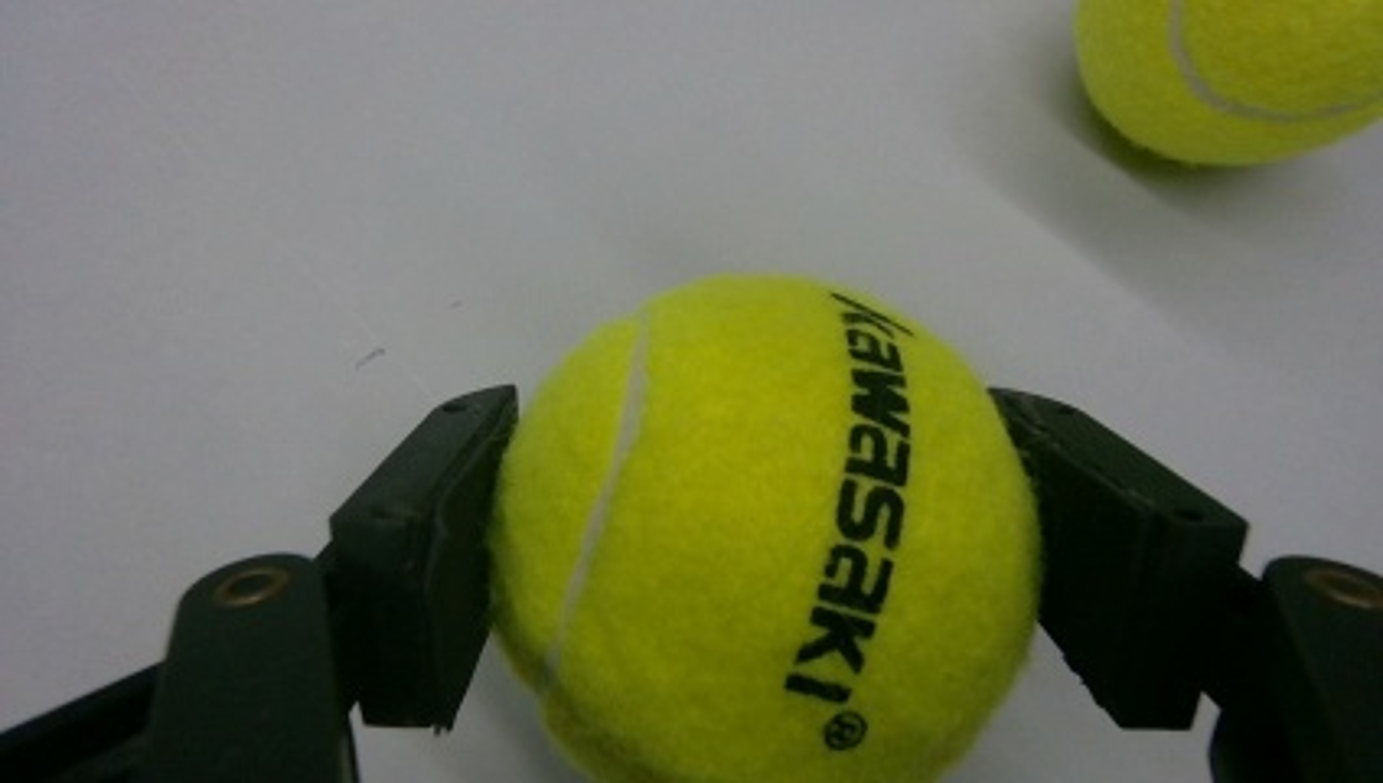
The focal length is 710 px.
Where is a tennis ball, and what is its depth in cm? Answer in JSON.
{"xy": [764, 530], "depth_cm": 6.4}
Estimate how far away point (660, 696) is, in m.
0.07
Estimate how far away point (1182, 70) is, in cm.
13.1
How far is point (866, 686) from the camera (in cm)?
6.6
